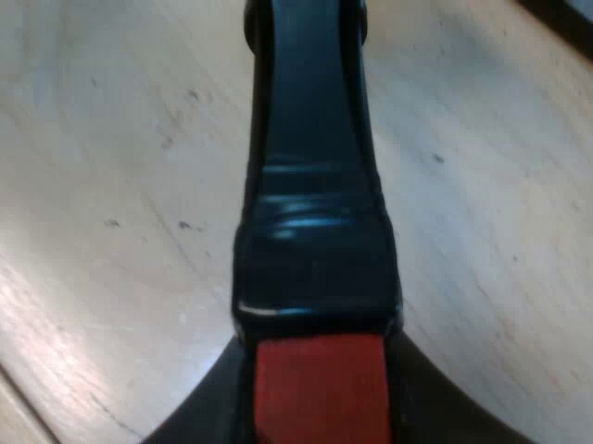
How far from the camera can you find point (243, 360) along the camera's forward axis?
8.7cm

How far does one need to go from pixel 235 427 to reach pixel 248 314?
18 millimetres

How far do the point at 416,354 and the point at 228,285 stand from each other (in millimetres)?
137

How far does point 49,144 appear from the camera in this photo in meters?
0.23

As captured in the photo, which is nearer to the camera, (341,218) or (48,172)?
(341,218)

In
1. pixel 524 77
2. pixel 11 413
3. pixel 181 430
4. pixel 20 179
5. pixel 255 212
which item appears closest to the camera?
pixel 181 430

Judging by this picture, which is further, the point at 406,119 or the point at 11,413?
the point at 406,119

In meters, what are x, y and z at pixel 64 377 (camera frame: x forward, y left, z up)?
(0.207, 0.087, -0.053)

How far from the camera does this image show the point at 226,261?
0.726 ft

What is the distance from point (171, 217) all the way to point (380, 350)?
158 mm

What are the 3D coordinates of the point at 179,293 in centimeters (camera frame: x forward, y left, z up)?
(21.7, 4.8, -2.4)

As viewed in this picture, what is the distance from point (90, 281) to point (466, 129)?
0.17 m

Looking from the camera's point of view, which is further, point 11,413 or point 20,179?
point 20,179

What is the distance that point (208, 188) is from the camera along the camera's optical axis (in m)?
0.23

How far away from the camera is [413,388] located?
80 mm

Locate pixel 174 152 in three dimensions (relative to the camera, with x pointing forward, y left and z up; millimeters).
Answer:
(235, 54, 33)

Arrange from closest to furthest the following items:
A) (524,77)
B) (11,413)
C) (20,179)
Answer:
(11,413), (20,179), (524,77)

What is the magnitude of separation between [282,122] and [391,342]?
42 mm

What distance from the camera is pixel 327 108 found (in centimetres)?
10.1

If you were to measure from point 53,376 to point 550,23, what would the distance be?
0.829 ft

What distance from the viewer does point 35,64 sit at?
0.24 meters

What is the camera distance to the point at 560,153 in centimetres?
23.9

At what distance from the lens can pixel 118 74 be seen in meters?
0.24
